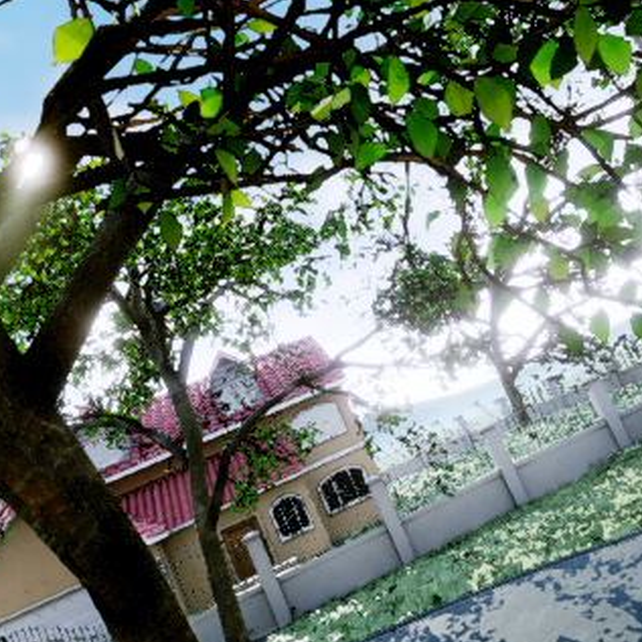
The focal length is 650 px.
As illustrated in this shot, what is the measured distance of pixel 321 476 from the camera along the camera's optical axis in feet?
91.6

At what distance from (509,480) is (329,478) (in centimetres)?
1126

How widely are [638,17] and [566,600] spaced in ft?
33.2

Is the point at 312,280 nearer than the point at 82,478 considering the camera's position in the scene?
No

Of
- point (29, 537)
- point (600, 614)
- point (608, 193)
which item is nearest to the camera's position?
point (608, 193)

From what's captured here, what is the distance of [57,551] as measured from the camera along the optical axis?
3.82 m

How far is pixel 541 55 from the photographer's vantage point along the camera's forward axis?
170 cm

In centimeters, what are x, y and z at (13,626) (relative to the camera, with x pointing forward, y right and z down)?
(2053, -953, 964)

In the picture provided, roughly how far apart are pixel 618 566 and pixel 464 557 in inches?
206

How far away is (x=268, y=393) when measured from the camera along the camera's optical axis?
29.2 metres

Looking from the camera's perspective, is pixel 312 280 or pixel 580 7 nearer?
pixel 580 7

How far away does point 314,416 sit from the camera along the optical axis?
28594mm

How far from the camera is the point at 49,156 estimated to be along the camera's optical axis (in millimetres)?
3812

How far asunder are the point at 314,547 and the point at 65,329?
22.7 metres

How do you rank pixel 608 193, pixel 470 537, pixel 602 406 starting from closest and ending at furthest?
pixel 608 193 → pixel 470 537 → pixel 602 406

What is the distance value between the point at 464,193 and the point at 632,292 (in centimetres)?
93

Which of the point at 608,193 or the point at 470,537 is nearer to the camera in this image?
the point at 608,193

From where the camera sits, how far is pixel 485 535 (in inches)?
636

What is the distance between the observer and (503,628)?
9.92 meters

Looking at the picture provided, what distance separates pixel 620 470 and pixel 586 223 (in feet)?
53.9

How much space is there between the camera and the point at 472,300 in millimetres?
2509

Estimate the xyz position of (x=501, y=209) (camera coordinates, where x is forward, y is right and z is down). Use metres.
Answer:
(2.36, 0.67, -0.40)

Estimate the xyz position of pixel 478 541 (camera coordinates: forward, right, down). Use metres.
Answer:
(15.84, 4.03, 5.61)
